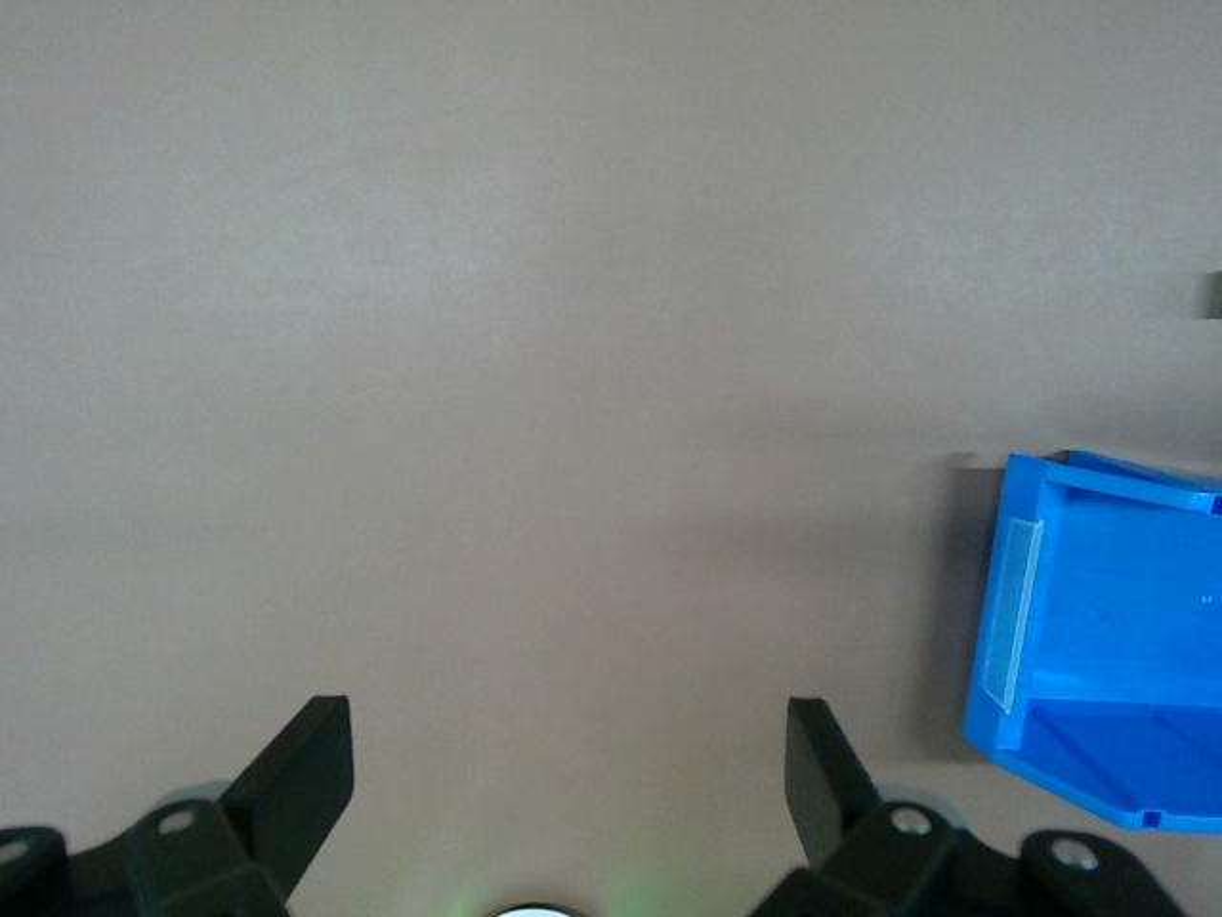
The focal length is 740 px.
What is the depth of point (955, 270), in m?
0.578
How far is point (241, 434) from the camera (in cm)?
61.2
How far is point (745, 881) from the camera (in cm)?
68.4
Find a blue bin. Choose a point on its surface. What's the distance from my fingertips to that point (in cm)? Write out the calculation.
Where the fingertips would meet: pixel (570, 746), depth ≈ 16.4 cm
Blue bin: pixel (1096, 677), depth ≈ 63.7 cm
Forward = object depth - fingertip depth = 63.7 - 16.4 = 47.3 cm
Right of the fingertips ≈ 42.8 cm
Down from the fingertips ≈ 12.1 cm
Distance = sqrt(forward^2 + right^2 + down^2) = sqrt(47.3^2 + 42.8^2 + 12.1^2) = 64.9 cm
